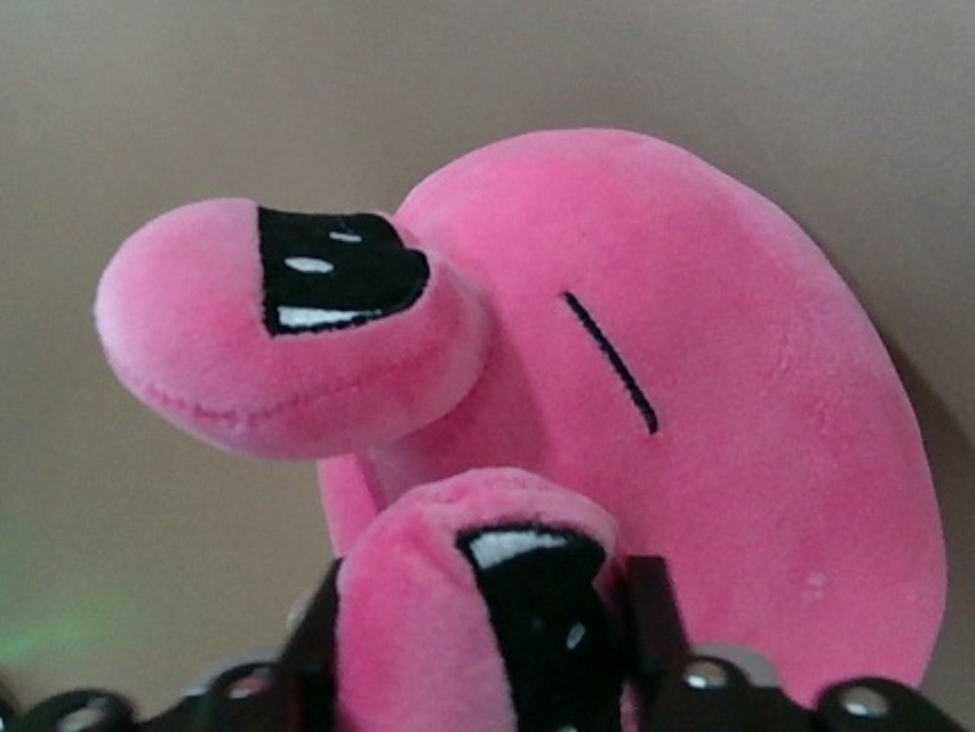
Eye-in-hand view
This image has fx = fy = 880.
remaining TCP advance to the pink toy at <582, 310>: 0.014 metres
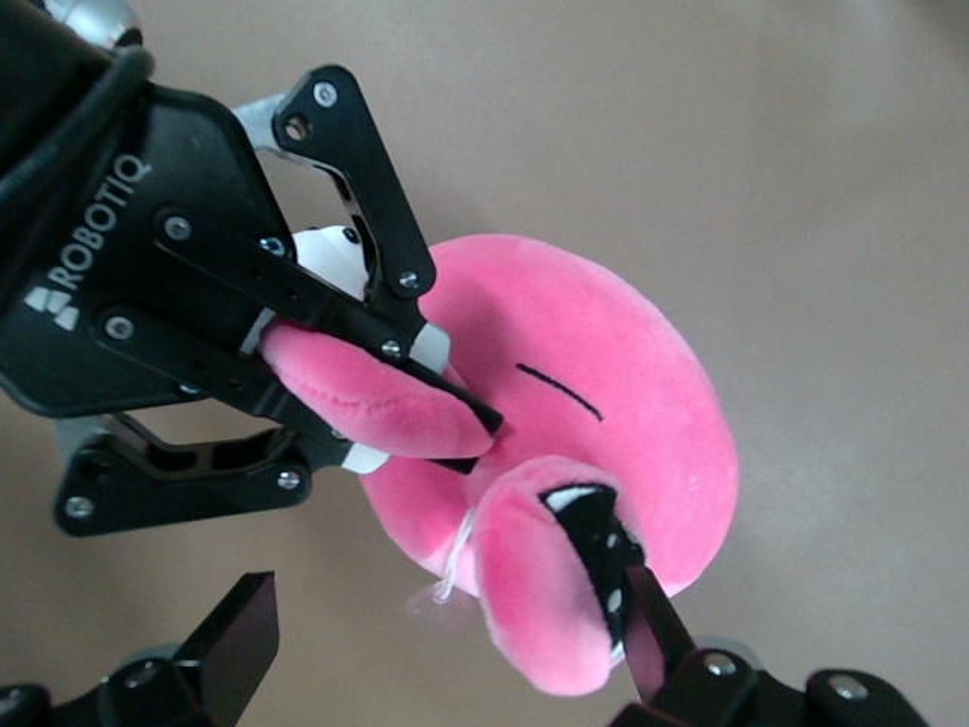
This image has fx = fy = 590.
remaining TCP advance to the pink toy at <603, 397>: 0.016 metres
